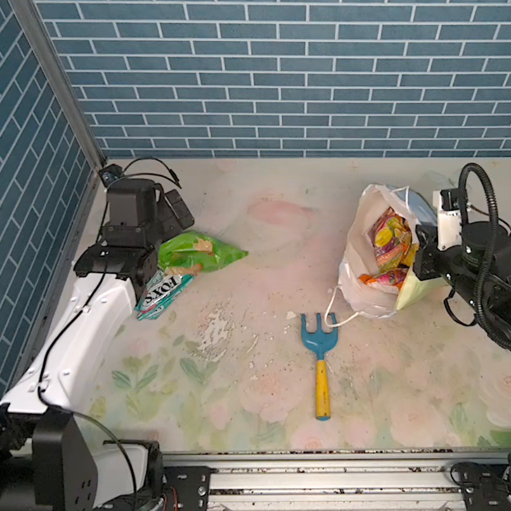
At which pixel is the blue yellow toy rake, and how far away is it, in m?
(321, 341), 0.903 m
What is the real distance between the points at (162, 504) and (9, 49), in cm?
87.9
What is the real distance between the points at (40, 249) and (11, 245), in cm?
10.5
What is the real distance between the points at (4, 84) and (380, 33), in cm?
76.7
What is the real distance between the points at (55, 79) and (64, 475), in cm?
90.9
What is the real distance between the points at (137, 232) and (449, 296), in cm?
46.3
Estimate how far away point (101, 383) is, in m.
0.869
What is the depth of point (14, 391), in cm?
43.2
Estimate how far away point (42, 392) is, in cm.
43.2
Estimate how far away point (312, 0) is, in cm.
95.2
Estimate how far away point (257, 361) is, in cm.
89.8
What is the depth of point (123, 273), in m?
0.562
